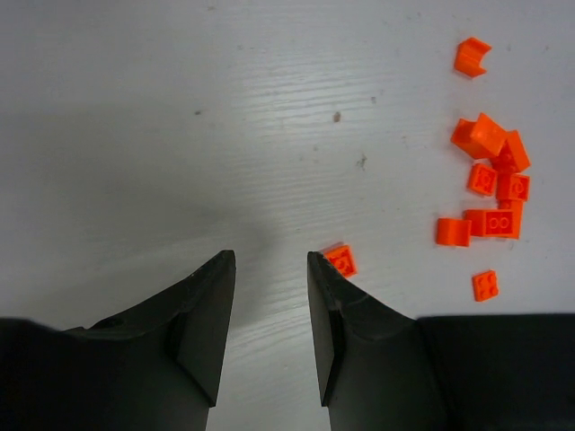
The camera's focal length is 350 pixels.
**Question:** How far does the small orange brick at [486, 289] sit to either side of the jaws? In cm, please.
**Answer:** right 12.8 cm

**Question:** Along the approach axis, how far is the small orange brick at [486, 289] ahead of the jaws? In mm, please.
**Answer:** approximately 21 mm

